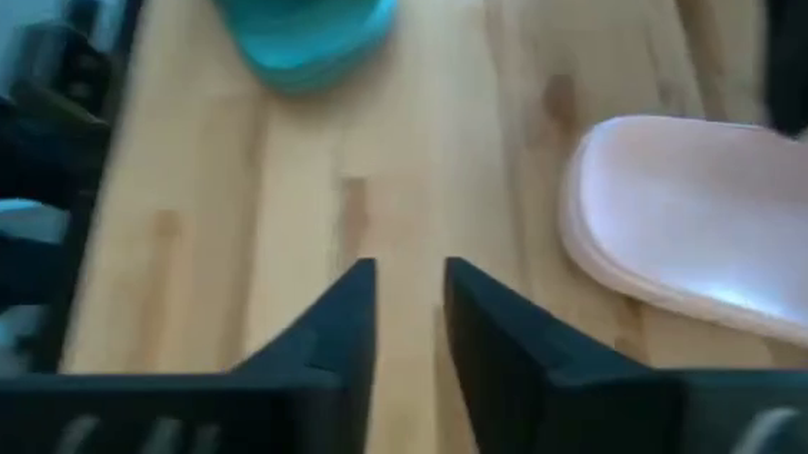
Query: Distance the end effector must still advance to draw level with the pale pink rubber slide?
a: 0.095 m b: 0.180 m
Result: a
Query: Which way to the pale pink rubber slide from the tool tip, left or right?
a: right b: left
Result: a
